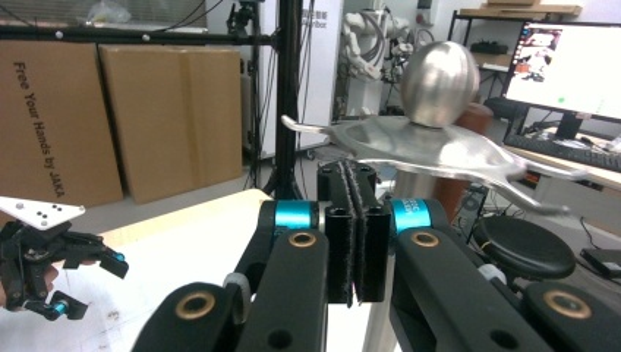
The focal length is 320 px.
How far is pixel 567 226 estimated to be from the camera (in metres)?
2.06

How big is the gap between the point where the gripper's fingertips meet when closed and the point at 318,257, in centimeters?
5.1

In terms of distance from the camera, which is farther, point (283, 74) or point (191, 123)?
point (191, 123)

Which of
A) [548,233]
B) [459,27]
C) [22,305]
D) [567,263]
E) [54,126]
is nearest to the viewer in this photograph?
[22,305]

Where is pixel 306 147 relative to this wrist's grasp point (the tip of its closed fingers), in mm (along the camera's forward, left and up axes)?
(2741, 46, 256)

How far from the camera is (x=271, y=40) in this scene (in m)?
1.41

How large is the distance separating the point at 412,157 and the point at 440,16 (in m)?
3.50

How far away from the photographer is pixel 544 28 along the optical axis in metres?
1.39

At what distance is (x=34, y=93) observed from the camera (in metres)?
1.55

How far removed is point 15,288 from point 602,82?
1880 millimetres

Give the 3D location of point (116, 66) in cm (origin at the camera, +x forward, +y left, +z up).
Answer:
(165.6, 101.9, 56.8)

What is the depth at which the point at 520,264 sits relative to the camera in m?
1.02

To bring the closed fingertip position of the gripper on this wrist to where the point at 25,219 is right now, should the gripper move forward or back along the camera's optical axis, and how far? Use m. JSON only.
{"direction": "forward", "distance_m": 0.261}

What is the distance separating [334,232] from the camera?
81 millimetres

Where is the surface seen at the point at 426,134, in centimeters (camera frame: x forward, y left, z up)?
(13.8, -5.0, 1.8)

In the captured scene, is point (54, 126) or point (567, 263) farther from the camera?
point (54, 126)

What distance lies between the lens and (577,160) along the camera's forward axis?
50.67 inches

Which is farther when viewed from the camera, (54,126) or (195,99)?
(195,99)

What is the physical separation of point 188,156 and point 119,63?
25.73 inches

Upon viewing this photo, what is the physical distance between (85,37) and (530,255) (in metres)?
1.63

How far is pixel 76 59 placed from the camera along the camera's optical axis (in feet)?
5.30

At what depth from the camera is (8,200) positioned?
0.38 meters

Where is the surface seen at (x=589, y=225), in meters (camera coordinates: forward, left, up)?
(2.047, -1.803, -0.322)

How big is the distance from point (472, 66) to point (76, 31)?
1277 millimetres

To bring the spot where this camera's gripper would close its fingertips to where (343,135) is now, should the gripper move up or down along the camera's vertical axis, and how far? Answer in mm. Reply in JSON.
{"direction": "up", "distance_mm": 25}

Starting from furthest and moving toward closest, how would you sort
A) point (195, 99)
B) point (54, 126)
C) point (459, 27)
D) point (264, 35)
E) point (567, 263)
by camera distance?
point (459, 27), point (195, 99), point (54, 126), point (264, 35), point (567, 263)

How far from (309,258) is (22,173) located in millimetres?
2169
